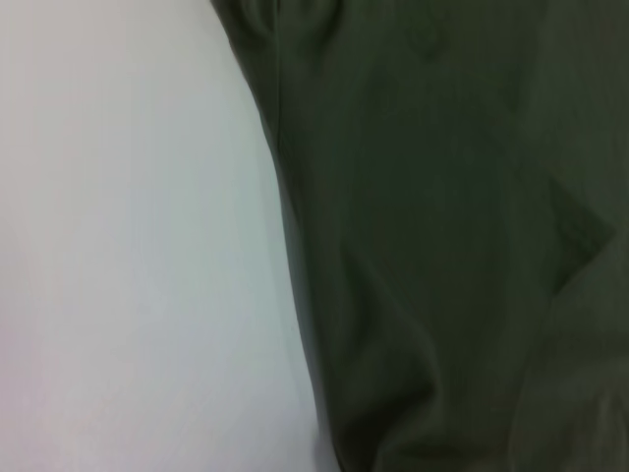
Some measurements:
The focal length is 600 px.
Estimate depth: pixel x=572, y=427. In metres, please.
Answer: Pixel x=572, y=427 sits about 0.298 m away.
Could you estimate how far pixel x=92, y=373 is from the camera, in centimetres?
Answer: About 17.3 cm.
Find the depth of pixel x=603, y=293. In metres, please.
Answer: 0.329 m, roughly.
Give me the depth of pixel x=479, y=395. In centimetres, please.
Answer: Somewhere near 26.2 cm.
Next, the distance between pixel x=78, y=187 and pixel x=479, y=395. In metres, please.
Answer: My estimate is 0.185 m.
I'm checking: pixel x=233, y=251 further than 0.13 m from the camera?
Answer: yes
